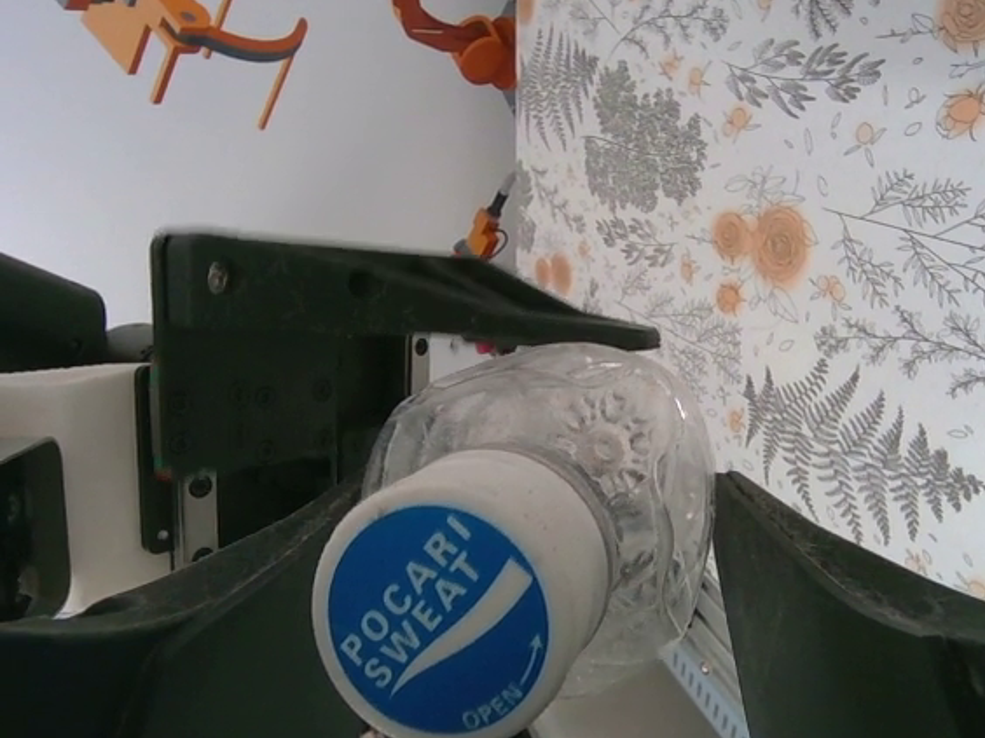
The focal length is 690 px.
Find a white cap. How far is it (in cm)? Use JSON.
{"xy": [463, 578], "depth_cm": 8.9}
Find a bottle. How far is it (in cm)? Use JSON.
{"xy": [517, 559], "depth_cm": 8.9}
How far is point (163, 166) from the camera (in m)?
0.596
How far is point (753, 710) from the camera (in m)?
0.077
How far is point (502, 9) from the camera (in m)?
0.676
